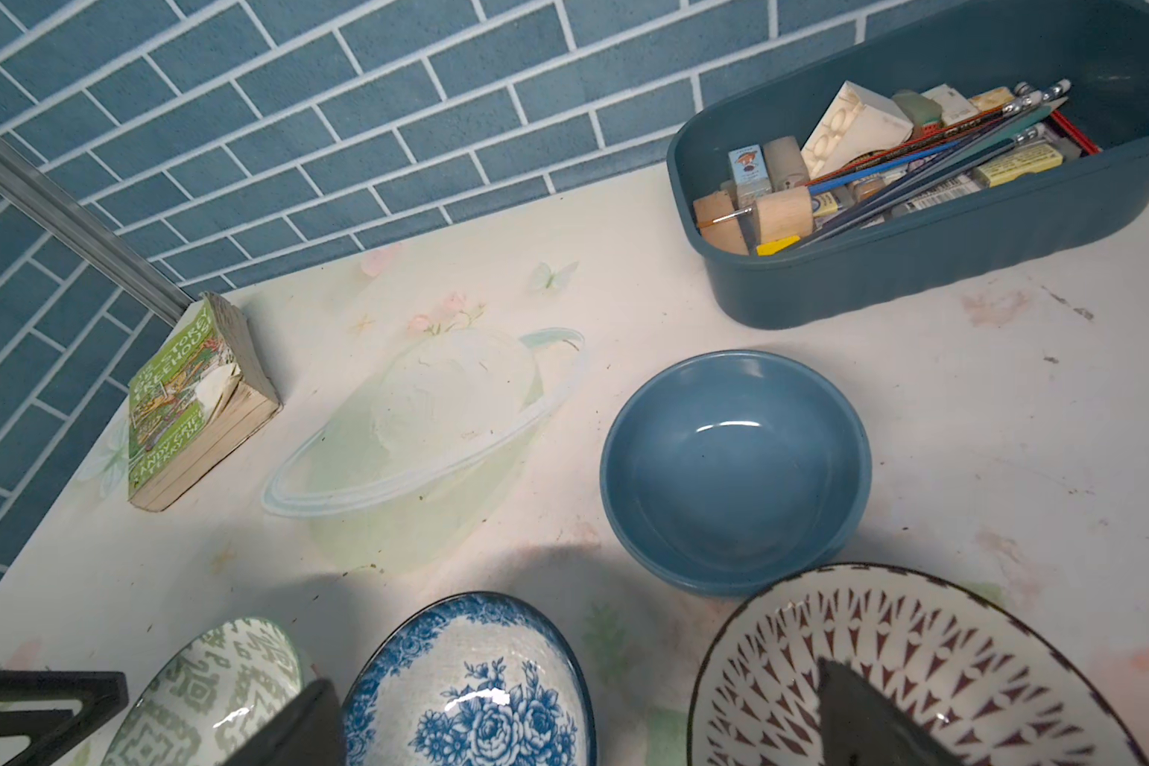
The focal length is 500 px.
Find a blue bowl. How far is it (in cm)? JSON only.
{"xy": [738, 445], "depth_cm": 27.0}
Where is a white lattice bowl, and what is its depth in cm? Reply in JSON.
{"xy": [937, 647], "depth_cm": 17.0}
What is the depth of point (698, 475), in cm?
26.9
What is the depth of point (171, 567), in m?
0.40
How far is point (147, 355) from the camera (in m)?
0.63
